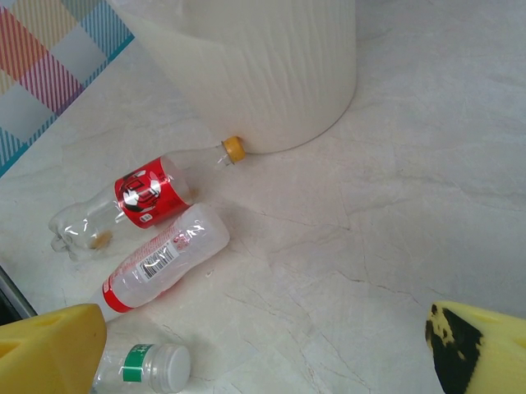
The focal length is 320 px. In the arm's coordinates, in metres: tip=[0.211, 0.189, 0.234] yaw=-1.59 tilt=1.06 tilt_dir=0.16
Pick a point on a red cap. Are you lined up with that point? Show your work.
Red cap: at (116, 299)
Where the gripper would land if it went straight down: (341, 375)
Offset right in the picture ≈ -0.217 m
Offset up in the picture ≈ 0.073 m
Picture right, in the arm's axes = (cos(yaw), sin(yaw)) = (cos(-1.59), sin(-1.59)) = (-0.019, -1.000)
Picture up, in the arm's axes = (-sin(yaw), cos(yaw)) = (1.000, -0.019)
Move = offset right × picture right + offset up × picture up = -0.217 × (-0.019, -1.000) + 0.073 × (1.000, -0.019) = (0.077, 0.216) m
Goal = tip + move = (0.211, 0.189) + (0.077, 0.216) = (0.288, 0.405) m
Distance to move = √(0.077² + 0.216²) = 0.229 m
Lined up (within 0.02 m)? 0.229 ≥ 0.02, so no
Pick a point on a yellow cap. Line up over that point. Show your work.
Yellow cap: at (235, 149)
Where the gripper would land if it went straight down: (341, 375)
Offset right in the picture ≈ -0.087 m
Offset up in the picture ≈ 0.234 m
Picture right, in the arm's axes = (cos(yaw), sin(yaw)) = (cos(-1.59), sin(-1.59)) = (-0.019, -1.000)
Picture up, in the arm's axes = (-sin(yaw), cos(yaw)) = (1.000, -0.019)
Move = offset right × picture right + offset up × picture up = -0.087 × (-0.019, -1.000) + 0.234 × (1.000, -0.019) = (0.236, 0.083) m
Goal = tip + move = (0.211, 0.189) + (0.236, 0.083) = (0.447, 0.272) m
Distance to move = √(0.236² + 0.083²) = 0.250 m
Already lined up (within 0.02 m)? 0.250 ≥ 0.02, so no
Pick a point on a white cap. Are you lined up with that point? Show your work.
White cap: at (176, 368)
Where the gripper would land if it went straight down: (341, 375)
Offset right in the picture ≈ -0.141 m
Offset up in the picture ≈ 0.007 m
Picture right, in the arm's axes = (cos(yaw), sin(yaw)) = (cos(-1.59), sin(-1.59)) = (-0.019, -1.000)
Picture up, in the arm's axes = (-sin(yaw), cos(yaw)) = (1.000, -0.019)
Move = offset right × picture right + offset up × picture up = -0.141 × (-0.019, -1.000) + 0.007 × (1.000, -0.019) = (0.010, 0.141) m
Goal = tip + move = (0.211, 0.189) + (0.010, 0.141) = (0.221, 0.330) m
Distance to move = √(0.010² + 0.141²) = 0.141 m
Lined up (within 0.02 m)? 0.141 ≥ 0.02, so no
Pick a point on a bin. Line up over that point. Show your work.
Bin: at (271, 74)
Where the gripper would land if it went straight down: (341, 375)
Offset right in the picture ≈ -0.020 m
Offset up in the picture ≈ 0.245 m
Picture right, in the arm's axes = (cos(yaw), sin(yaw)) = (cos(-1.59), sin(-1.59)) = (-0.019, -1.000)
Picture up, in the arm's axes = (-sin(yaw), cos(yaw)) = (1.000, -0.019)
Move = offset right × picture right + offset up × picture up = -0.020 × (-0.019, -1.000) + 0.245 × (1.000, -0.019) = (0.245, 0.015) m
Goal = tip + move = (0.211, 0.189) + (0.245, 0.015) = (0.456, 0.204) m
Distance to move = √(0.245² + 0.015²) = 0.245 m
Already lined up (within 0.02 m)? 0.245 ≥ 0.02, so no
